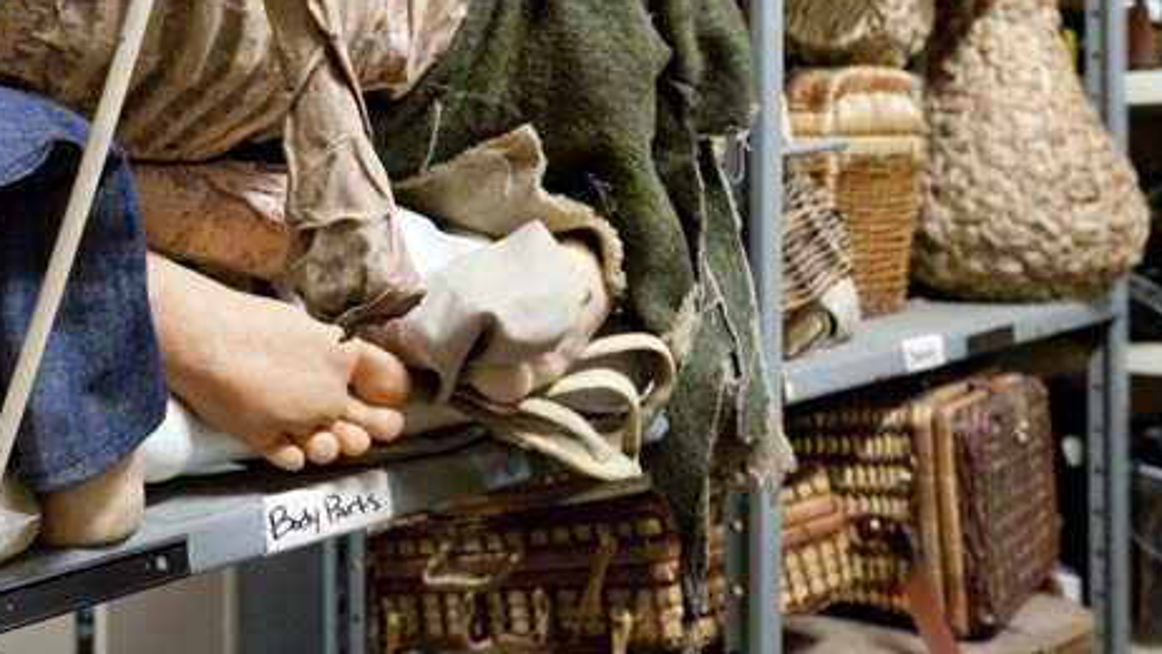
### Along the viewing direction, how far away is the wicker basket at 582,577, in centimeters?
Approx. 202.6 cm

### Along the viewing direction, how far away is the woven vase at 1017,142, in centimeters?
Approx. 257.5 cm

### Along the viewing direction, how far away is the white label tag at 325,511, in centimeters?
Approx. 148.0 cm

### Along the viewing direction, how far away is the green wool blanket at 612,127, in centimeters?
Approx. 161.9 cm

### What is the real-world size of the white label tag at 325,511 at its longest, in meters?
Approx. 0.089 m

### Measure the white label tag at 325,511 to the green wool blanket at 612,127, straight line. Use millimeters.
Approx. 361 mm

